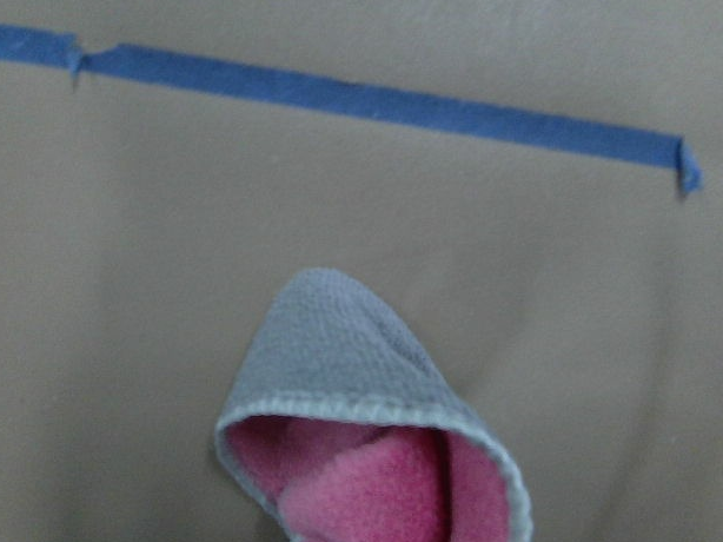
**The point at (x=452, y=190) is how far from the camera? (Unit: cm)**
16 centimetres.

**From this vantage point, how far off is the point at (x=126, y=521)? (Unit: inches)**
7 inches.

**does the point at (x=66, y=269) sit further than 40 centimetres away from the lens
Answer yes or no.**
No.

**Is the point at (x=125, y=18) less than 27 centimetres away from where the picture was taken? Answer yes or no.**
Yes.

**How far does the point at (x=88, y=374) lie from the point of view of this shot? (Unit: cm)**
17 centimetres.

